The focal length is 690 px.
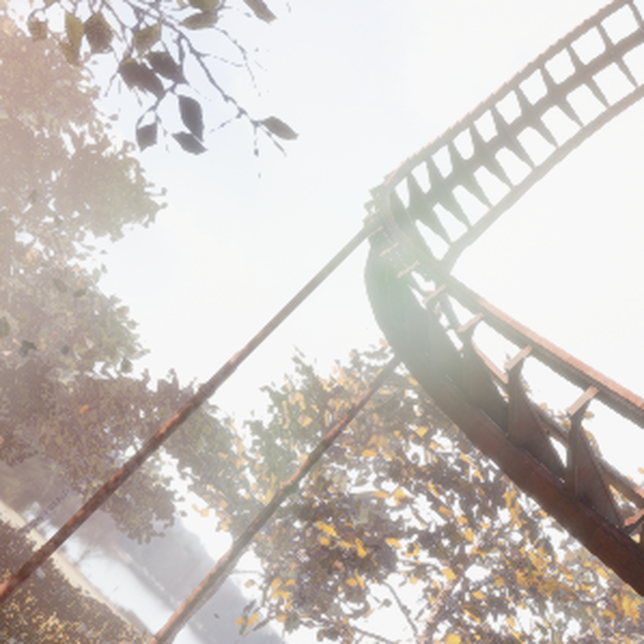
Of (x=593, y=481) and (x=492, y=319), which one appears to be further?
(x=492, y=319)

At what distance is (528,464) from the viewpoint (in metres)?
7.49

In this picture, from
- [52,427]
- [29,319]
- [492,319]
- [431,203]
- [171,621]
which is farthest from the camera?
[52,427]

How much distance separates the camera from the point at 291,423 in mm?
70966

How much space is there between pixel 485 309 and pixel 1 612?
29.8m

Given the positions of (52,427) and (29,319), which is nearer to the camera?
(29,319)

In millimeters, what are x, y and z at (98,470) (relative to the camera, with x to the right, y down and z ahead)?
(-18914, 12226, 61424)

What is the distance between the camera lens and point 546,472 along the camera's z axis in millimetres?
7346

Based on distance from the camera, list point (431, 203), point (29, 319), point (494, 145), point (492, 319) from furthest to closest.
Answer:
1. point (29, 319)
2. point (494, 145)
3. point (431, 203)
4. point (492, 319)

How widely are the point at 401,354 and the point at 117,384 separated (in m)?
59.4

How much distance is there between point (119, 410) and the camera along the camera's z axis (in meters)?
63.7

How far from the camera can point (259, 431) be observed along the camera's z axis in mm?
72229

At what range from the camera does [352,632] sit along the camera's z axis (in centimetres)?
4494

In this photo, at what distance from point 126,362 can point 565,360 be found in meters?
14.6

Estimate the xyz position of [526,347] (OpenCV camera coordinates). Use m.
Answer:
(2.19, 0.23, 7.29)

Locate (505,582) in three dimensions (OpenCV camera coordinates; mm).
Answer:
(11244, 15471, 43130)

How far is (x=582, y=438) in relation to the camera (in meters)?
6.67

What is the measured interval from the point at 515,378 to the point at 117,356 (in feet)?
218

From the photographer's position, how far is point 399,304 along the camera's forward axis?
10.7m

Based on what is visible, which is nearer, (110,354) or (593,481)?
(593,481)

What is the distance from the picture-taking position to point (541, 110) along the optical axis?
55.0 feet

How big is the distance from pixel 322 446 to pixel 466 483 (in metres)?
26.8

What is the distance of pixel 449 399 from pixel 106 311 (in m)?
69.1
